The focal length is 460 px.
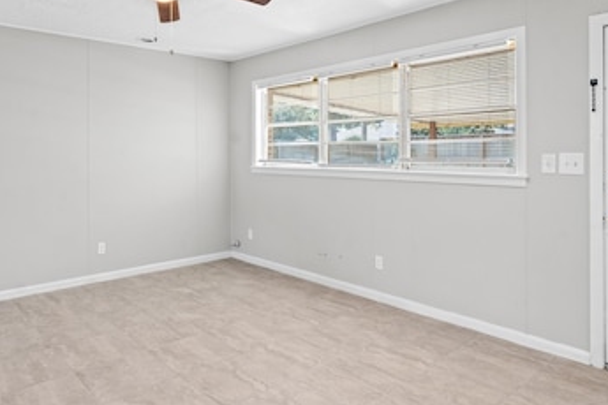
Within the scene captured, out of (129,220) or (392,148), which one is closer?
(392,148)

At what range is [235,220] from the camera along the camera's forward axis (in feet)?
19.5

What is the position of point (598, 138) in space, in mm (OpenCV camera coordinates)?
(1830, -421, 2987)

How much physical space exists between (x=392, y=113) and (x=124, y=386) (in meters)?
3.02

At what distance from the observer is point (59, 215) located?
457 cm

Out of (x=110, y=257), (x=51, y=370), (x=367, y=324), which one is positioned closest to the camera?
(x=51, y=370)

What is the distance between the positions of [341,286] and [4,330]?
288 centimetres

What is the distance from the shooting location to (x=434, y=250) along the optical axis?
3906mm

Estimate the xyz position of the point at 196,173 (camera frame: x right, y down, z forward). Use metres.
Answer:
(-1.35, -0.38, 5.66)

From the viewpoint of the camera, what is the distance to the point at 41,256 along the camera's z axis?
449 centimetres

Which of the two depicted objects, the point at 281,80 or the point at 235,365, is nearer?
the point at 235,365

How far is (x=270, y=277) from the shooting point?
513 centimetres

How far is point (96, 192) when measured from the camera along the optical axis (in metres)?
4.81

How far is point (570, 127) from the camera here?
3.11m

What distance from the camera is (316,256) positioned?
494 cm

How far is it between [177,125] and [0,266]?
230 cm

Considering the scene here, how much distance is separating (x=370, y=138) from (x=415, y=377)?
2251mm

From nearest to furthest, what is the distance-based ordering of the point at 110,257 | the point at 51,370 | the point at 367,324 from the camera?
1. the point at 51,370
2. the point at 367,324
3. the point at 110,257

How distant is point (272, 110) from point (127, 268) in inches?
96.6

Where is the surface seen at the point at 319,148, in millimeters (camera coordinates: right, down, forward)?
(153, -599, 4954)

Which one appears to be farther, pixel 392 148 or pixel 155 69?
pixel 155 69

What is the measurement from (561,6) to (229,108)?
12.8 ft

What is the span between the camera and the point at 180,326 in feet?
12.2
